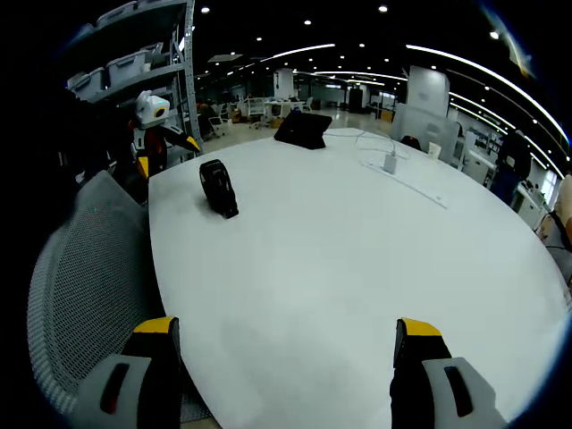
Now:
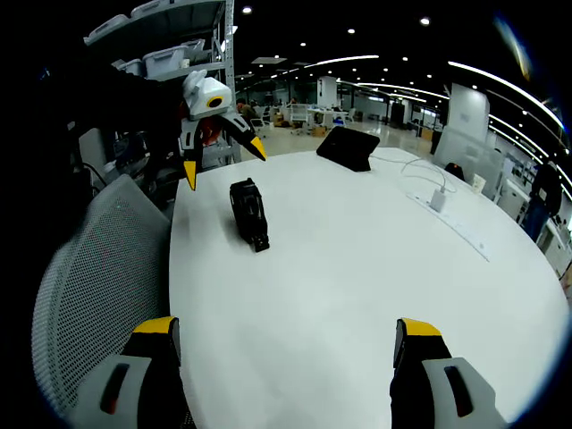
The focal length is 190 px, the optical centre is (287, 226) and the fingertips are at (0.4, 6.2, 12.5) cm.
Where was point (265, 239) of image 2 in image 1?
[234, 207]
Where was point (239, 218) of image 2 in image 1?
[209, 193]
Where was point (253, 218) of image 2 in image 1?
[222, 190]
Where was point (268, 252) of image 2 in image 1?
[238, 218]
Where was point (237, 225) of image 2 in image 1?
[208, 200]
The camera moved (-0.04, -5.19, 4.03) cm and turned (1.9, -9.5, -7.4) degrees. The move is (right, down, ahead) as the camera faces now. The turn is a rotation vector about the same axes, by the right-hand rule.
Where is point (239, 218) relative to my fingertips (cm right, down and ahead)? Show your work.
In image 1: (209, 193)
Lens distortion: too large to triangulate
Depth by eye ≈ 30.2 cm
Right of the camera ≈ -7.9 cm
Down from the camera ≈ -1.4 cm
From the fingertips = (right, down, depth) - fingertips = (-7.9, -1.4, 30.2) - (0.4, 6.2, 12.5) = (-8.3, -7.6, 17.7) cm
Would the fingertips close on that exact spot? no
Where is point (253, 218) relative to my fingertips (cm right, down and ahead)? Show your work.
In image 1: (222, 190)
Lens distortion: too large to triangulate
Depth by eye ≈ 28.8 cm
Right of the camera ≈ -5.3 cm
Down from the camera ≈ -1.3 cm
From the fingertips = (right, down, depth) - fingertips = (-5.3, -1.3, 28.8) - (0.4, 6.2, 12.5) = (-5.7, -7.5, 16.3) cm
Would the fingertips close on that exact spot? no
